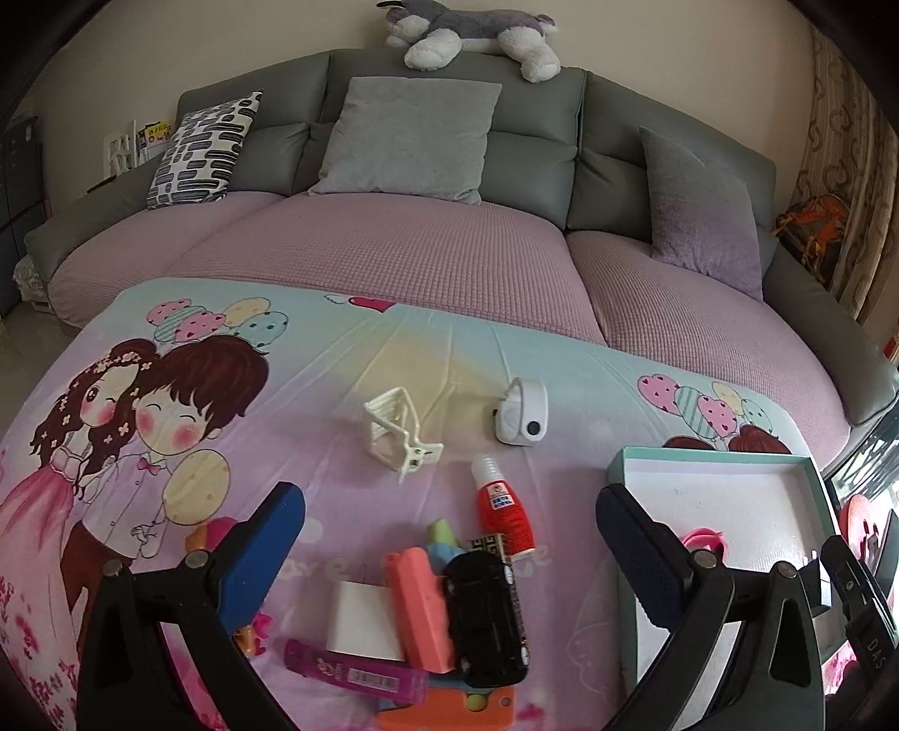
Locate the black toy car in 3D relative to the camera. Output x, y, z in mm, where the axes are x right, y forward, z up.
(20, 139, -108)
Give the position of the red glue bottle in the camera frame (x right, y forward, z up), in mm.
(34, 205, -78)
How is the white clip positioned relative to the camera? Give its x, y, z in mm, where the axes are x right, y forward, z up.
(-29, 202, -27)
